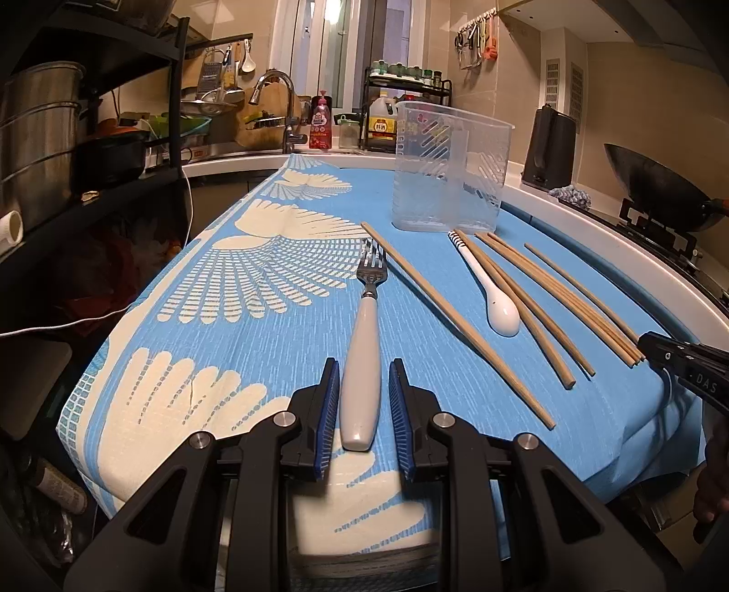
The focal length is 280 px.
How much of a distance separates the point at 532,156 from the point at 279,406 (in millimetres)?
815

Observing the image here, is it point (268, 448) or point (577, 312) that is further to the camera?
point (577, 312)

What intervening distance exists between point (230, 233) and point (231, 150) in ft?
3.869

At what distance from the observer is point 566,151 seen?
0.543m

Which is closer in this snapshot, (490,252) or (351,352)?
(351,352)

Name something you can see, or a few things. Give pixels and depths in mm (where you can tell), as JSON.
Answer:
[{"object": "white spoon", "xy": [494, 296], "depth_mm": 182}, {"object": "clear plastic utensil holder", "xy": [450, 173]}, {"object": "white-handled fork", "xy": [364, 359], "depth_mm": 125}, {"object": "blue cloth", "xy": [283, 345], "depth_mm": 144}]

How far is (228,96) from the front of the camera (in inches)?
36.43

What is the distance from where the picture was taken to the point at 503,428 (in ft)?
0.346

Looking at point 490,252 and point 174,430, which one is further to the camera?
point 490,252

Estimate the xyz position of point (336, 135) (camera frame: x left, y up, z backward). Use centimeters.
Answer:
(13.4, 76.8, -117.8)

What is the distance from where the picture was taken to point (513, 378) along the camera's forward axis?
0.421ft

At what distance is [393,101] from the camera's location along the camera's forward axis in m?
1.015

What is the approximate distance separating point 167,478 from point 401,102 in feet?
1.139

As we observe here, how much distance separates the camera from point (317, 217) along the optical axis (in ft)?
1.118

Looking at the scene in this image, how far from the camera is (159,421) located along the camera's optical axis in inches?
3.50

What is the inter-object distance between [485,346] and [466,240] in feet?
0.565

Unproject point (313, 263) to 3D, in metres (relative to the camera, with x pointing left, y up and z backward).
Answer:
(0.043, 0.027, -0.232)

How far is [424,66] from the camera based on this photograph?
1.067 metres
